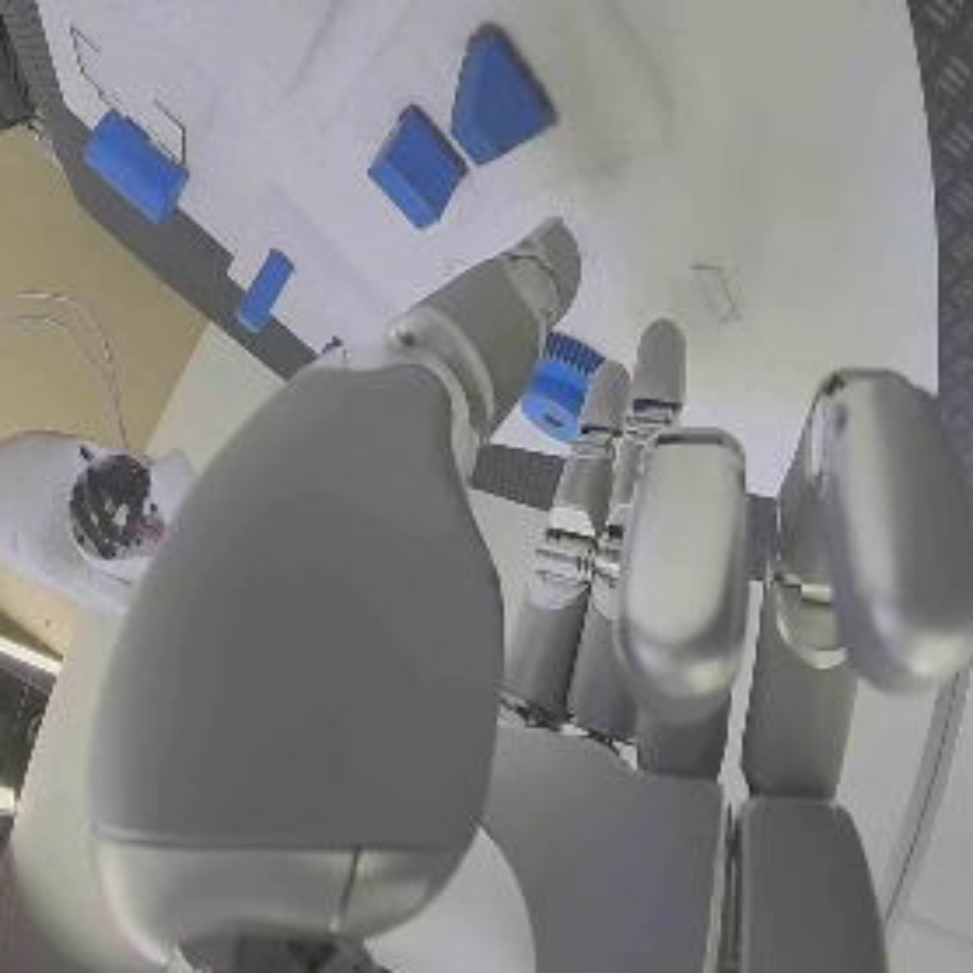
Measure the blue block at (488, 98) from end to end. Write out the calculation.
Real span: about 2.0 cm
Endpoints: (463, 61), (520, 145)
Span in pixels = sqrt((520 - 463)^2 + (145 - 61)^2) = 102 px
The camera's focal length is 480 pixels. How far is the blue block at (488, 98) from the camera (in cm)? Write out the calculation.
Depth = focal length * real span / span in pixels = 480 * 2.0 / 102 = 9.4 cm
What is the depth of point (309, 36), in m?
0.11
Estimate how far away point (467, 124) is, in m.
0.09
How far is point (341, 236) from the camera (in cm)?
21.5
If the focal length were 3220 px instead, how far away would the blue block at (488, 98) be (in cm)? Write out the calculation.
Depth = focal length * real span / span in pixels = 3220 * 2.0 / 102 = 63.1 cm
